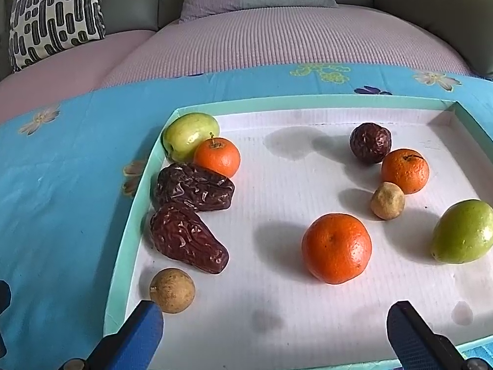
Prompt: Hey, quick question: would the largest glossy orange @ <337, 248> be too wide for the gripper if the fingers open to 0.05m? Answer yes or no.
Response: no

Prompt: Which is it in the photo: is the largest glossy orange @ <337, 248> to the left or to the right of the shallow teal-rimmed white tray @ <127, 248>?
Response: right

